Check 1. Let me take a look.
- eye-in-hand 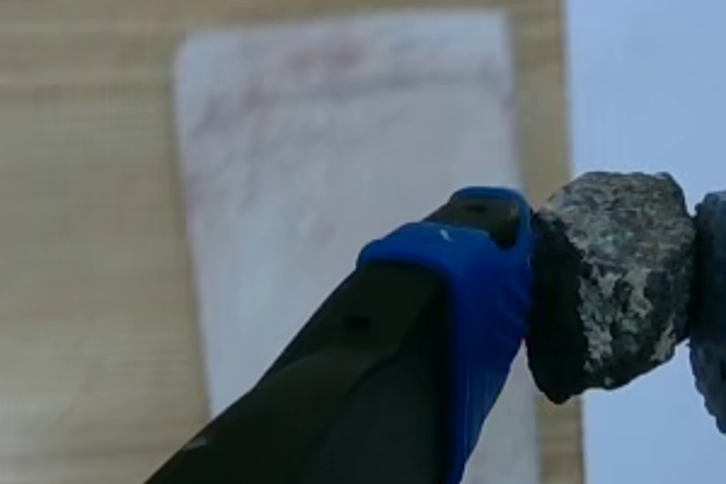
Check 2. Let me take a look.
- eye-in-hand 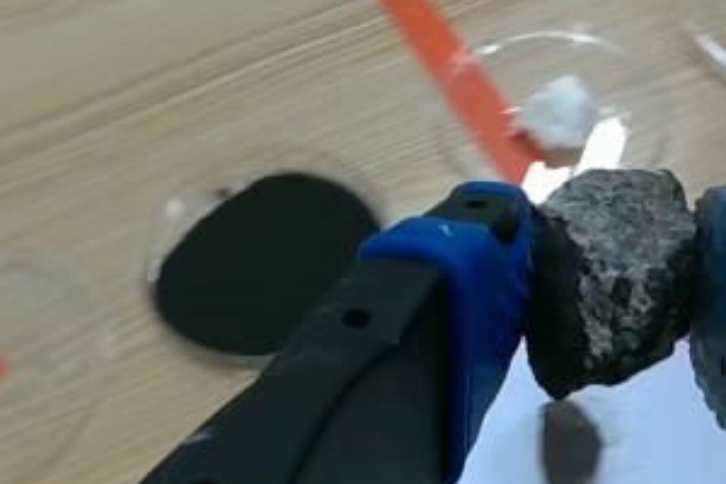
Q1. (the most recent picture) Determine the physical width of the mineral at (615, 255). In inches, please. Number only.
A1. 0.9

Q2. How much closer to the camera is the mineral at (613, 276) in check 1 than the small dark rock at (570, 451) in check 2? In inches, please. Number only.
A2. 5.8

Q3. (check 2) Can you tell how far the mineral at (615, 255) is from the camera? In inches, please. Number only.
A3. 5.4

